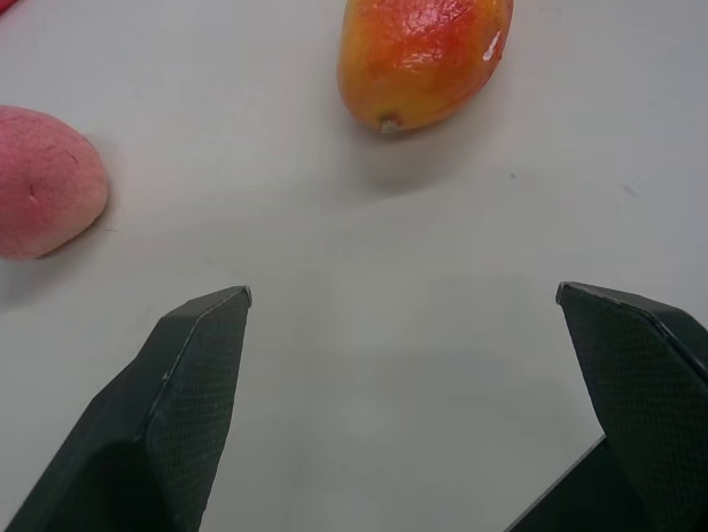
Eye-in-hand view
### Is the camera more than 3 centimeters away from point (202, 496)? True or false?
true

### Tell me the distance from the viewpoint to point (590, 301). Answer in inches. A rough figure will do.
3 inches

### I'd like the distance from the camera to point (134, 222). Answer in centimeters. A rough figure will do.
18 centimeters

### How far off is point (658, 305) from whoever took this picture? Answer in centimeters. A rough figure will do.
8 centimeters

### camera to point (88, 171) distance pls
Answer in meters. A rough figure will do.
0.18 meters

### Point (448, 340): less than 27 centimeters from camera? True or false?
true

